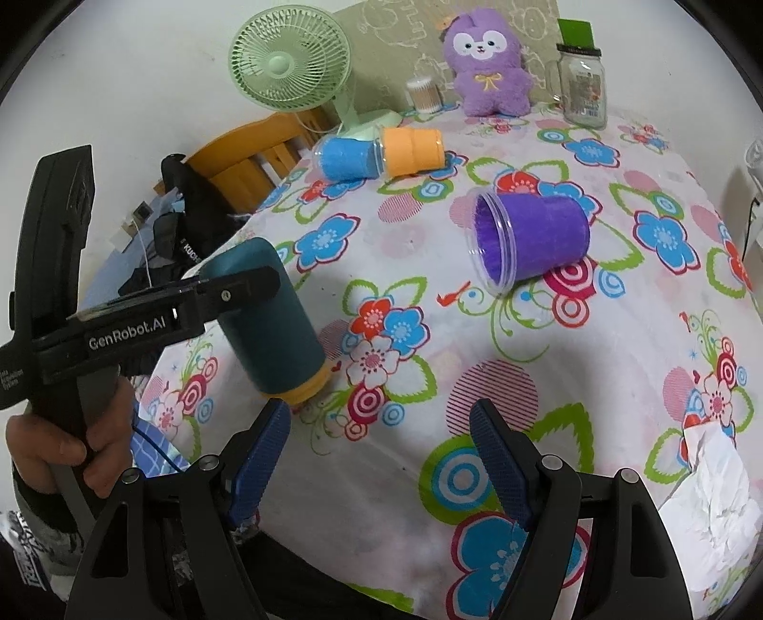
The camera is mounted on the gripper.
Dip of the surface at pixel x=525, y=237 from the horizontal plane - 59 degrees
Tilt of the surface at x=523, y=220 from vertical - 49 degrees
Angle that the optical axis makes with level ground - 49 degrees
